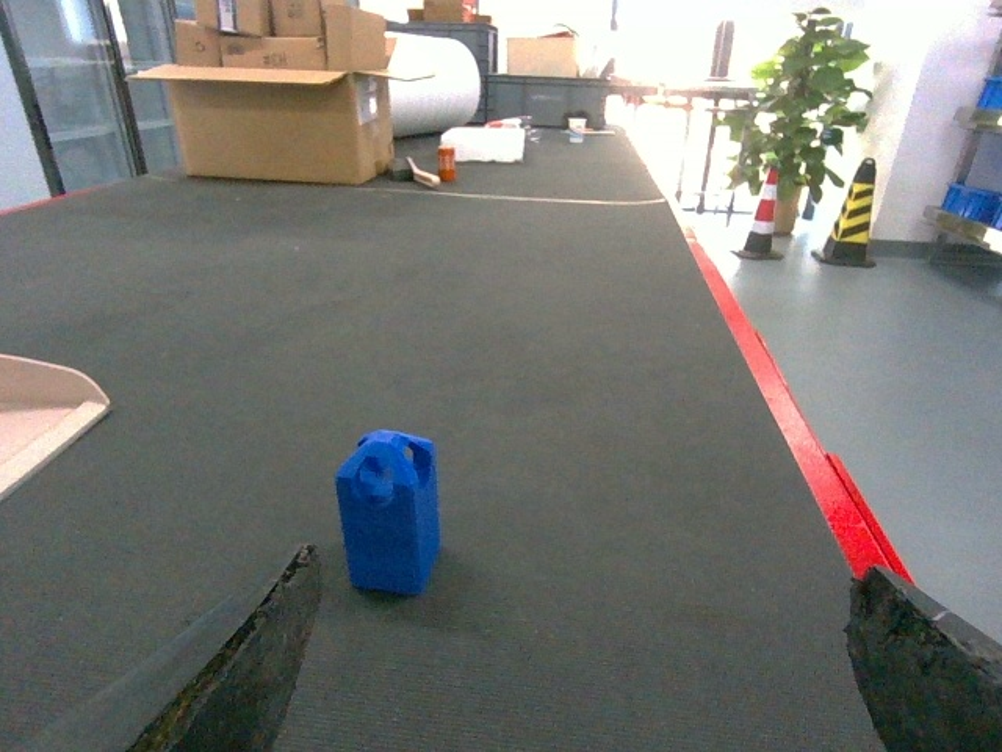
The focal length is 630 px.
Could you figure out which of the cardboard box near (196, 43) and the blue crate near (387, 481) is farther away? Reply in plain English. Comparing how far the cardboard box near (196, 43) and the blue crate near (387, 481) are from the camera, the farther is the cardboard box.
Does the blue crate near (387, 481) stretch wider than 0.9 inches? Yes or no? Yes
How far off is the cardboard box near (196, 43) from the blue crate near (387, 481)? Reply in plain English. The straight-line distance between the blue crate near (387, 481) and the cardboard box near (196, 43) is 60.9 inches.
